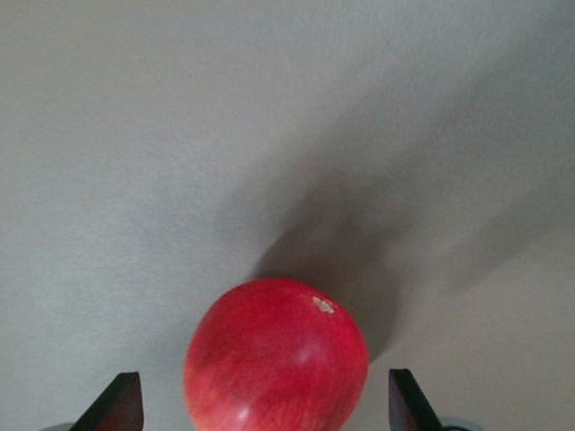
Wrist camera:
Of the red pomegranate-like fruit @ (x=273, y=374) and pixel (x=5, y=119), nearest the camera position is the red pomegranate-like fruit @ (x=273, y=374).
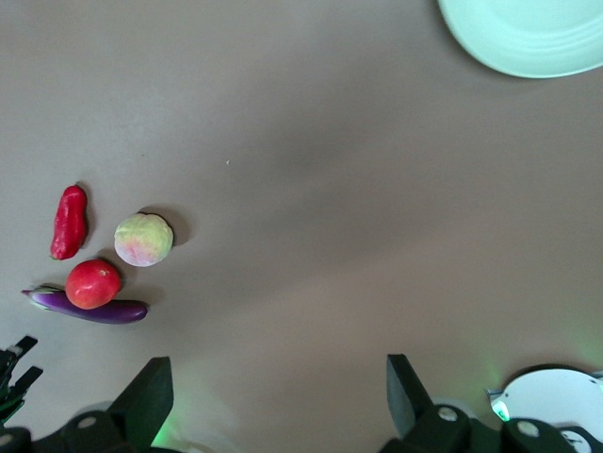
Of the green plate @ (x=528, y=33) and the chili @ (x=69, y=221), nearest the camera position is the green plate.
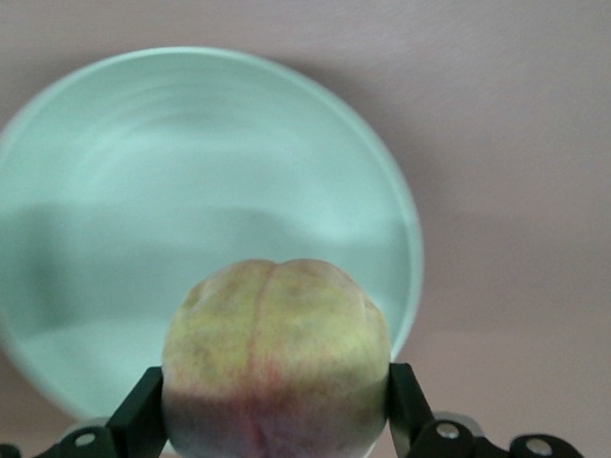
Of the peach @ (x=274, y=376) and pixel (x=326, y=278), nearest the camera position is the peach @ (x=274, y=376).
